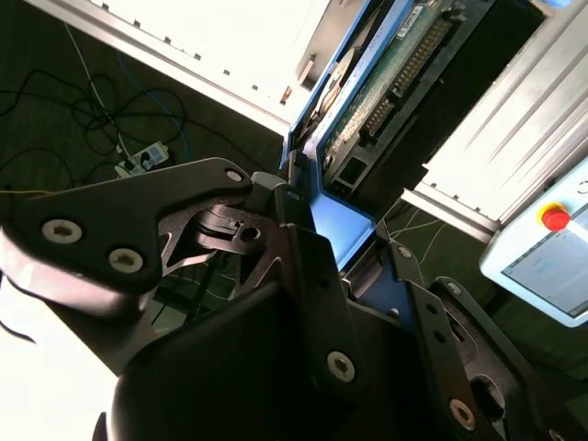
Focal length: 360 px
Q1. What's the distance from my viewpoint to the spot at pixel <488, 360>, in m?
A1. 0.11m

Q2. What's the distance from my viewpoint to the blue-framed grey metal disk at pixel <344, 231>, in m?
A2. 0.13m

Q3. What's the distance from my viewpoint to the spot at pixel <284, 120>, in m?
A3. 0.48m

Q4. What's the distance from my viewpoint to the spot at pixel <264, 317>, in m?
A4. 0.08m

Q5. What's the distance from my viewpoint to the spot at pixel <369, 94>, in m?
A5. 0.13m

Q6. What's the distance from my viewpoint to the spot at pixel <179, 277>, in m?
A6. 1.67m

